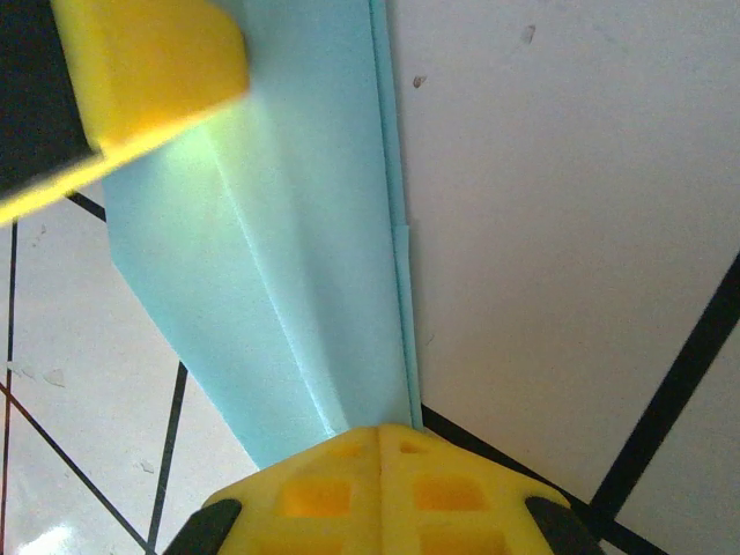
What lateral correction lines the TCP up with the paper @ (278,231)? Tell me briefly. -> Maybe 2.2 cm left.
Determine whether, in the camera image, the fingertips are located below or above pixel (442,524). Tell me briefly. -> The fingertips appear above pixel (442,524) in the camera image.
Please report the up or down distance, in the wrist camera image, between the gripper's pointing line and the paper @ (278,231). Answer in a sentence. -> The paper @ (278,231) is 3.8 cm up.
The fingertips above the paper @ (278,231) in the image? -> No.
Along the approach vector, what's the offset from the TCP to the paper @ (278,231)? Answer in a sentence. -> That'd be 2.6 cm.
